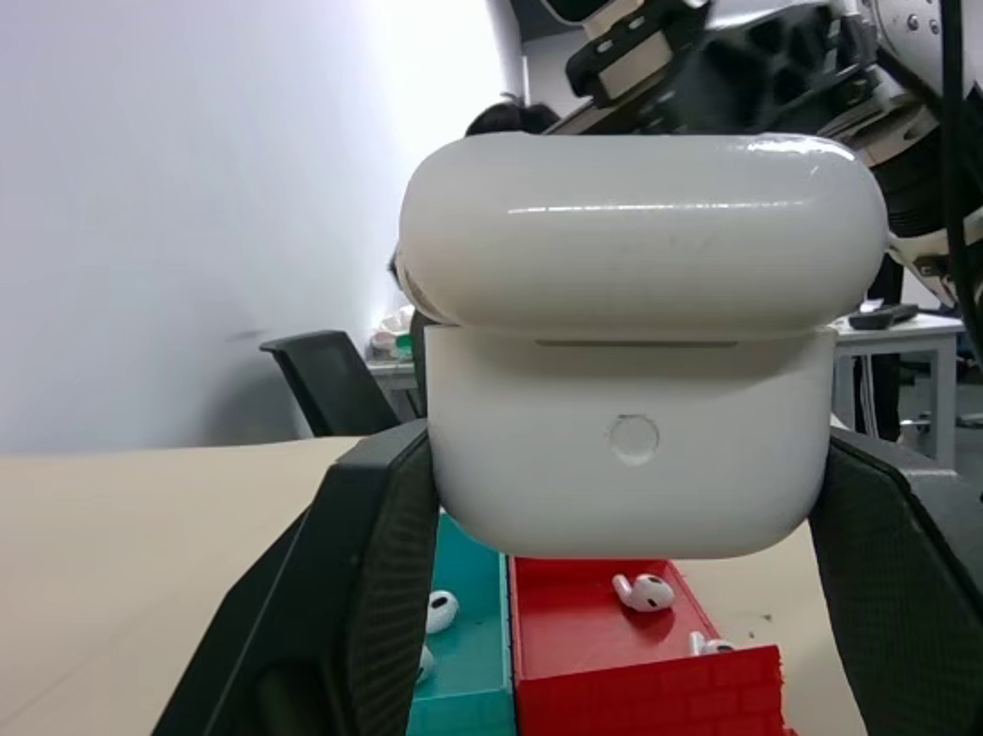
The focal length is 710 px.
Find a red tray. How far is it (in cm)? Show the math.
Location: (617, 711)
Endpoints: (516, 680), (778, 649)
Apparent size = √((778 − 516)² + (680 − 649)²) = 264 px
Physical size ≈ 7.6 cm
Depth = focal length × physical size ÷ apparent size = 710 × 7.6 ÷ 264 = 20.4 cm
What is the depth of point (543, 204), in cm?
7.2
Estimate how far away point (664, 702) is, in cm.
20.3
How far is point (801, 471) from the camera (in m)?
0.085
